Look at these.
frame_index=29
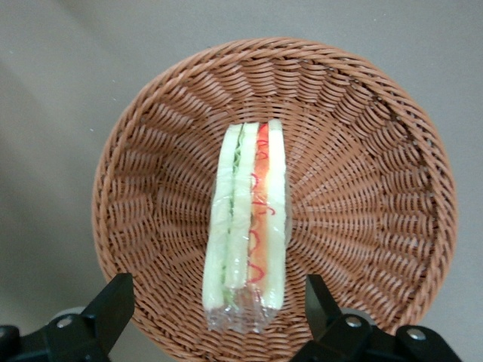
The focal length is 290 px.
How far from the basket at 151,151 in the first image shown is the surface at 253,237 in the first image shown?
13.5 centimeters
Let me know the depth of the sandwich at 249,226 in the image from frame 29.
18.7 centimeters
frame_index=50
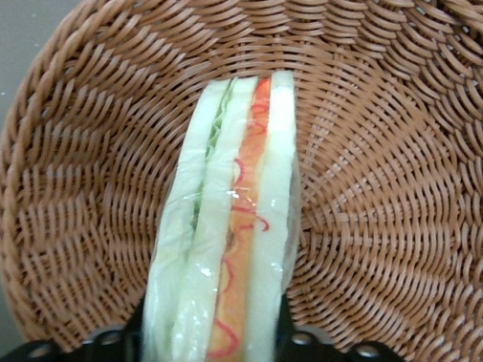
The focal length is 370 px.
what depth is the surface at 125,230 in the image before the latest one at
26.5 centimeters
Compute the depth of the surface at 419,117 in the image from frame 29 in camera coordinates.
21.6 centimeters
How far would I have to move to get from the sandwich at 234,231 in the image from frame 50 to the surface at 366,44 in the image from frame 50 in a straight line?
13.0 centimeters
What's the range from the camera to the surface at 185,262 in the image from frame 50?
13.4 centimeters
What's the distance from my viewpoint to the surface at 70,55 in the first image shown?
27.7 centimeters
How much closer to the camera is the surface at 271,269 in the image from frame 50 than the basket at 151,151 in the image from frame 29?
12.9 centimeters
